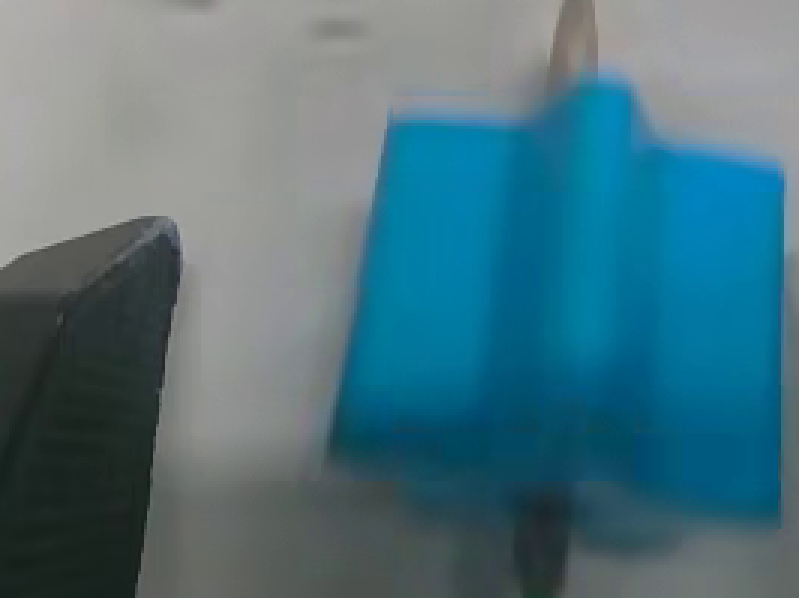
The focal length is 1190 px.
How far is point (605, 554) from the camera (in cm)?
9.8
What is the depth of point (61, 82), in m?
0.122
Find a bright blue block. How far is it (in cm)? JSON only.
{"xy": [569, 277], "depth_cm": 8.3}
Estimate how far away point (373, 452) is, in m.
0.083
